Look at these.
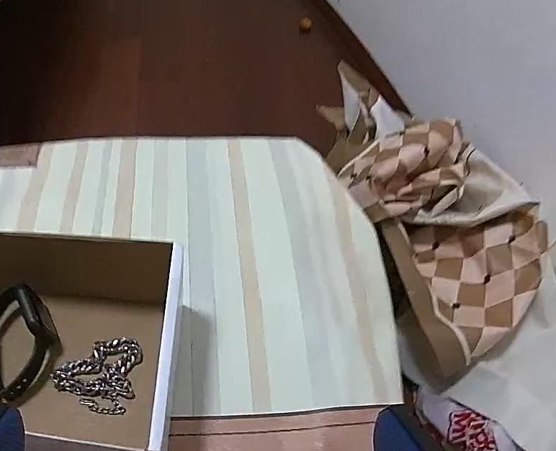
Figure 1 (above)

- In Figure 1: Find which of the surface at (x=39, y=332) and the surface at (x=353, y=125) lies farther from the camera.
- the surface at (x=353, y=125)
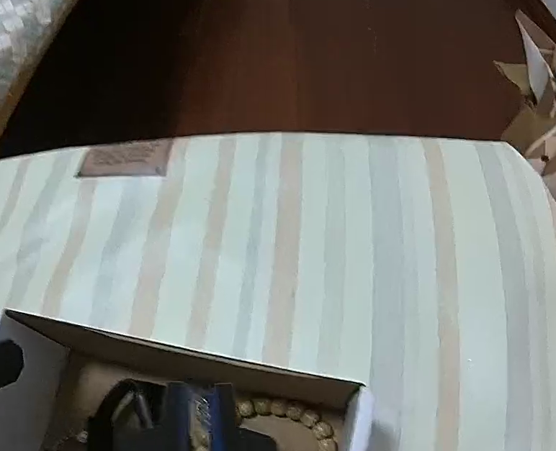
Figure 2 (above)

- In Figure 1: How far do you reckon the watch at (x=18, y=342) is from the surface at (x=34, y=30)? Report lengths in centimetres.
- about 160.2 cm
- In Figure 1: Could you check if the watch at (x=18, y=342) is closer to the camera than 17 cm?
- no
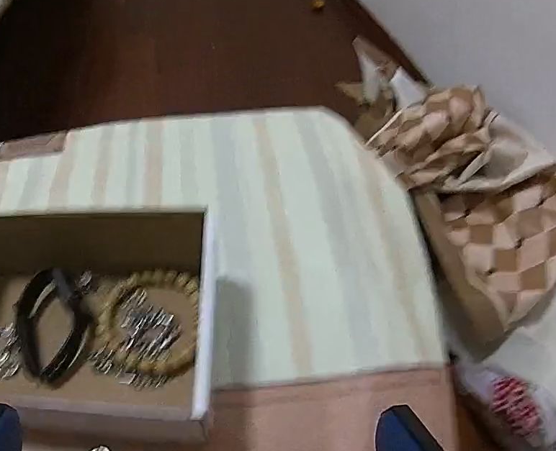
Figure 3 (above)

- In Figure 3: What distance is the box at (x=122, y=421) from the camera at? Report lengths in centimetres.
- about 18.3 cm
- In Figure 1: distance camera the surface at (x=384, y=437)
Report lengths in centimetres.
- about 10.1 cm
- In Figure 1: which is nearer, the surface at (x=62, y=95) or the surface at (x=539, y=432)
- the surface at (x=539, y=432)
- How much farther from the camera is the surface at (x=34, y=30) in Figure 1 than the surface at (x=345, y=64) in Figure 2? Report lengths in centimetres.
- 40.8 cm
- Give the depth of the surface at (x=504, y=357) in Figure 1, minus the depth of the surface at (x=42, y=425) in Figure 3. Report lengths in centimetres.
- 42.5 cm
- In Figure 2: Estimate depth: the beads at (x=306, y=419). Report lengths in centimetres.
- about 20.2 cm
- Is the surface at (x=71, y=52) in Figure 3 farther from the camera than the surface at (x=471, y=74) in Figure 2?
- yes
